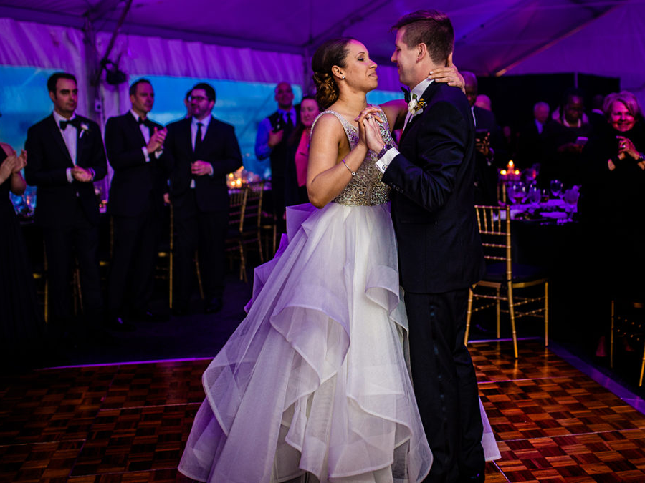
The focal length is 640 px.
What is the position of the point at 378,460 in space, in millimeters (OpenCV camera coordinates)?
(186, 734, 2126)

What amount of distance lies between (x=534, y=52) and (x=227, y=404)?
10307 millimetres

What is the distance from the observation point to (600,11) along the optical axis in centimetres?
1011

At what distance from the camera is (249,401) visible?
7.27 ft

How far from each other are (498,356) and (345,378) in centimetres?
212

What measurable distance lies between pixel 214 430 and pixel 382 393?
681 millimetres

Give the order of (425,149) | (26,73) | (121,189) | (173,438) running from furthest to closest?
(26,73), (121,189), (173,438), (425,149)

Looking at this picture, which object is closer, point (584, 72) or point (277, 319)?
point (277, 319)

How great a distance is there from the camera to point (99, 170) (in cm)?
449

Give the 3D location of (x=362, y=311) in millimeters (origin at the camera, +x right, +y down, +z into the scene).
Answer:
(141, 248, 2244)

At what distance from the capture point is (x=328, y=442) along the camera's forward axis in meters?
2.16

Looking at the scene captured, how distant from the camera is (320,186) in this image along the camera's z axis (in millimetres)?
2172

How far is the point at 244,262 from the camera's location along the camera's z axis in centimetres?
662

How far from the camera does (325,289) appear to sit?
86.7 inches

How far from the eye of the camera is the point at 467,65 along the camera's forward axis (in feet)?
35.6

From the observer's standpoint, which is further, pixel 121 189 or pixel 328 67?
pixel 121 189

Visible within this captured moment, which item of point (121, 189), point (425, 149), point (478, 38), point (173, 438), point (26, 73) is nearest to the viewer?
point (425, 149)

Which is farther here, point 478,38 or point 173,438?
point 478,38

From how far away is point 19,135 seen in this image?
6.93 m

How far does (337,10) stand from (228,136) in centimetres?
340

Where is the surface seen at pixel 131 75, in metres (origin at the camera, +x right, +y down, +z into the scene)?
(-2.23, -1.94, 7.46)

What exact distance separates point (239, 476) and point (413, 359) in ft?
2.34

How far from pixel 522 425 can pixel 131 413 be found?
189 centimetres
